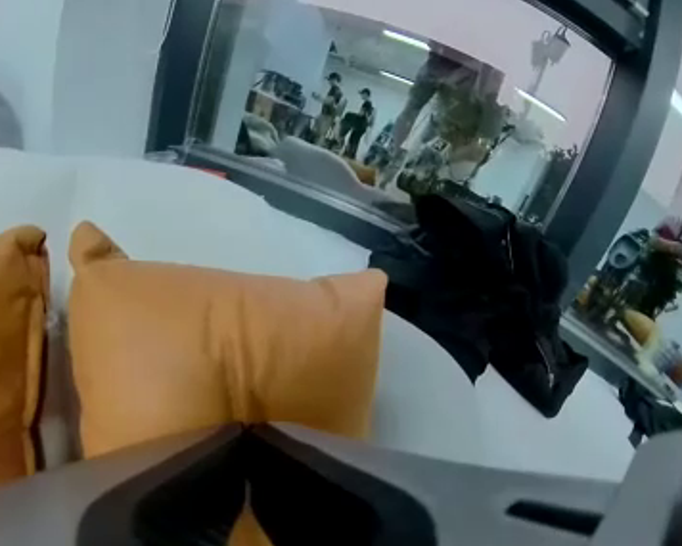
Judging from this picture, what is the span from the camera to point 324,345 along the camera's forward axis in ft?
0.427

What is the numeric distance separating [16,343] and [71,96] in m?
0.473

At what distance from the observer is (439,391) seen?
24.9 centimetres

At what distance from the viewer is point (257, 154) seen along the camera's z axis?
1233 mm

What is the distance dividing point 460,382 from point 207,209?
0.280 m

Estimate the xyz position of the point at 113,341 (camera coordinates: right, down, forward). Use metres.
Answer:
(-0.091, 0.029, 0.092)

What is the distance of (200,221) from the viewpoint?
0.221 m

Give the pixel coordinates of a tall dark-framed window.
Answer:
(441, 52)

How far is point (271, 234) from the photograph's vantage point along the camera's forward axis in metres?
0.258

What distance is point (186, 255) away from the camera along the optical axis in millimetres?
209

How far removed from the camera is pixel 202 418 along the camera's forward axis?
0.318ft

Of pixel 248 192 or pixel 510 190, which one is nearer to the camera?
pixel 248 192

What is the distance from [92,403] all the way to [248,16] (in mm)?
948

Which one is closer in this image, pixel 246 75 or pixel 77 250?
pixel 77 250

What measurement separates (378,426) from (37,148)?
632 millimetres

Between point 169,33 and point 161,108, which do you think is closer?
point 169,33

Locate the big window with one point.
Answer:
[441, 14]

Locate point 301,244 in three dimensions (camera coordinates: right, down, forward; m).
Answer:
(-0.068, -0.051, 0.511)

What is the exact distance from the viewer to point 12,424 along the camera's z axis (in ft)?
0.229
